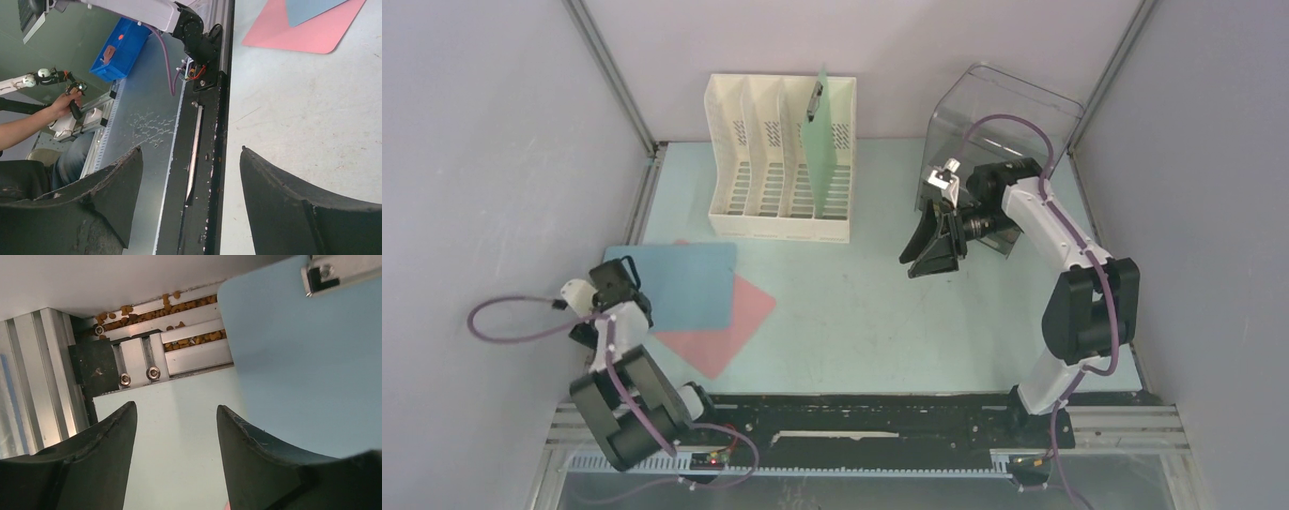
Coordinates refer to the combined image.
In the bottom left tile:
**Question:** what sideways move puts the gripper in line with the blue clipboard seen at (322, 361), in m? Round it. Positive means right.
**Answer:** 0.11

